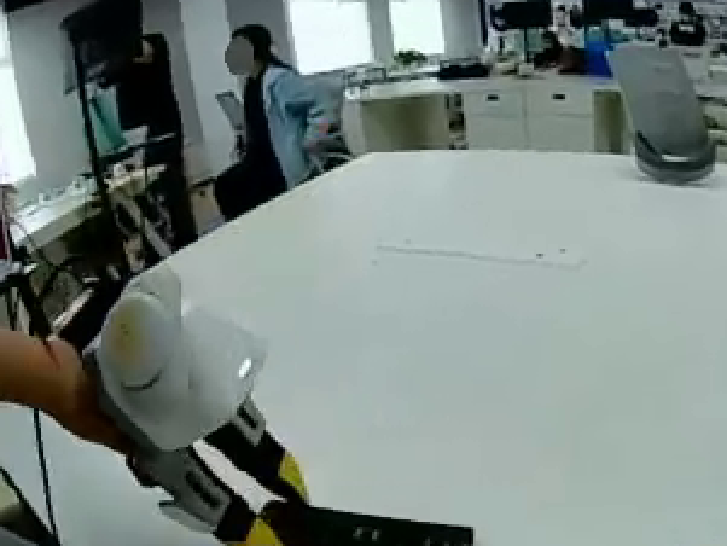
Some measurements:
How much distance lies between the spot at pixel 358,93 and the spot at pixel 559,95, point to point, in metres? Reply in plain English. Just about 1.5 meters.
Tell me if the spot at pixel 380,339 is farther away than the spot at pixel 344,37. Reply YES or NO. NO
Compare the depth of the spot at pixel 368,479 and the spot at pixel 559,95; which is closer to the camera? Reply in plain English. Going with the spot at pixel 368,479.
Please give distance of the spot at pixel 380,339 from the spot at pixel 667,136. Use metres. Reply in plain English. roughly 1.3 meters
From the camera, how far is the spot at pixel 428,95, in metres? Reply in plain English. It's roughly 2.9 meters from the lens.
